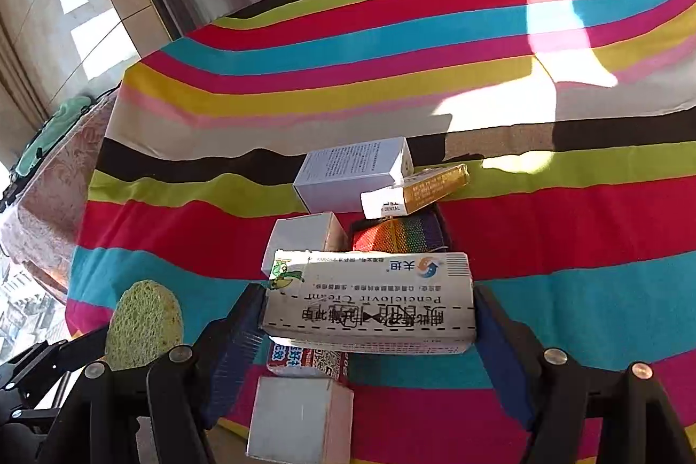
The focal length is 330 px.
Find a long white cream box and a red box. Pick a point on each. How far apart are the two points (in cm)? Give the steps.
Long white cream box: at (372, 301), depth ≈ 10.3 cm
Red box: at (308, 358), depth ≈ 13.1 cm
Difference in the image plane ≈ 4.6 cm
Depth difference = 13.1 − 10.3 = 2.8 cm
Distance = √(difference in the image plane² + depth difference²) = √(4.6² + 2.8²) = 5.4 cm
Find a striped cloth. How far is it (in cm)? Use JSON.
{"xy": [586, 204], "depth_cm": 18.3}
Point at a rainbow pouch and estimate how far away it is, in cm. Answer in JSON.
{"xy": [399, 233], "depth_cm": 17.7}
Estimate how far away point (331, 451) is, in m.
0.109
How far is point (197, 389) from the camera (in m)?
0.060
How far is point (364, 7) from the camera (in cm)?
43.8
